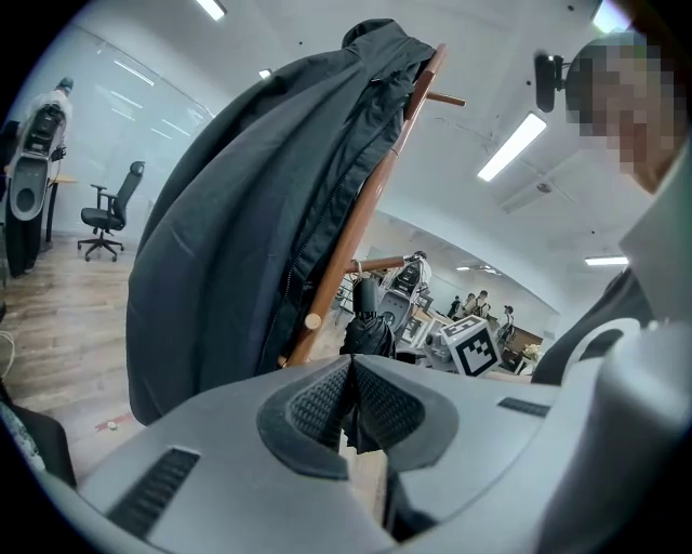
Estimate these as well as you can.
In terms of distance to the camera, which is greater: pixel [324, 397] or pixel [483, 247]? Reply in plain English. Pixel [483, 247] is deeper.
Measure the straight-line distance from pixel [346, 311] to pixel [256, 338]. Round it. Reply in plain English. They're about 124 in apart.
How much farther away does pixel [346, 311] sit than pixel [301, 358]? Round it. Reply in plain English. By about 119 in.
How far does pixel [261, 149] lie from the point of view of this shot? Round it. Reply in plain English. About 4 in from the camera.
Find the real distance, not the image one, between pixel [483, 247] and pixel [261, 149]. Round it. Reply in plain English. They're about 151 in apart.
